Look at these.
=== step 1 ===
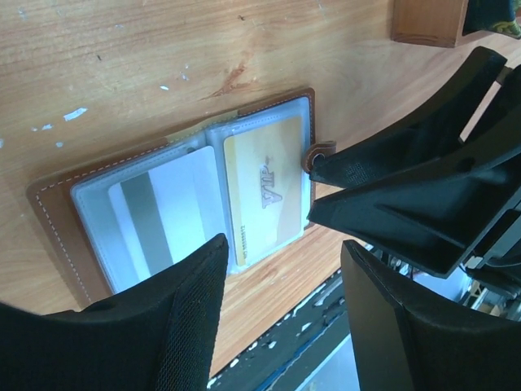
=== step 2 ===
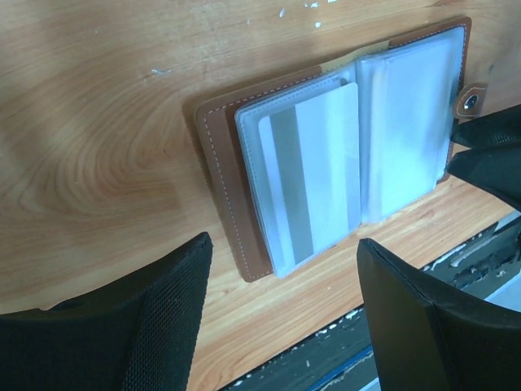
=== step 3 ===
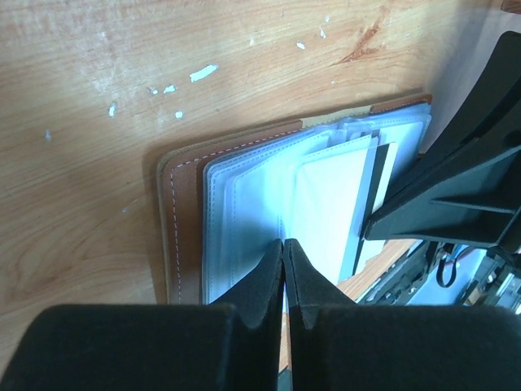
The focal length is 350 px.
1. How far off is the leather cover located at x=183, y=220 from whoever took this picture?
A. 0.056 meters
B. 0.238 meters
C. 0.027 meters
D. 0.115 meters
D.
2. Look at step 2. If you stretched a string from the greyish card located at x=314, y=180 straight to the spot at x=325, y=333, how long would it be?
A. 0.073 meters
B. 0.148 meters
B.
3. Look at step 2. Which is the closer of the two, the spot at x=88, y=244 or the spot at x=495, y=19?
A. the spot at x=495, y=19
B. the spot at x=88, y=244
B.
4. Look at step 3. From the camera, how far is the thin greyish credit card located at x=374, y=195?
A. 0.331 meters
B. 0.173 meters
B.
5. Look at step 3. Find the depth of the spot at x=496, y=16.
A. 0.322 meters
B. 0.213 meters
B.
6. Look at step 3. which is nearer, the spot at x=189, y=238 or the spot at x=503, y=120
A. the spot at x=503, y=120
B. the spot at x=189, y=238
B.
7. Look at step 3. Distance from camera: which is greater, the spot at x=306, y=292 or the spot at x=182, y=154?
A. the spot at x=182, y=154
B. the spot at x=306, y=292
A.
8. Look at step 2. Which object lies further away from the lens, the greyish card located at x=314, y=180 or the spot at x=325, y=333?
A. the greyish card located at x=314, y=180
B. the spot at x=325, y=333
B.
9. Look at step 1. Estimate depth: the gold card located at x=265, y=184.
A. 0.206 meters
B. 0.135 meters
A.
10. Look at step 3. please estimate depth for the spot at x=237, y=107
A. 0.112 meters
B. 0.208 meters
A.
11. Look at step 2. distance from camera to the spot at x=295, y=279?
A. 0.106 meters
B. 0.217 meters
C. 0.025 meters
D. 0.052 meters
B.
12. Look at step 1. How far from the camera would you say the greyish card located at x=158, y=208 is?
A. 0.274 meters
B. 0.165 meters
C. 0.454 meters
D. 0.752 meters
B.
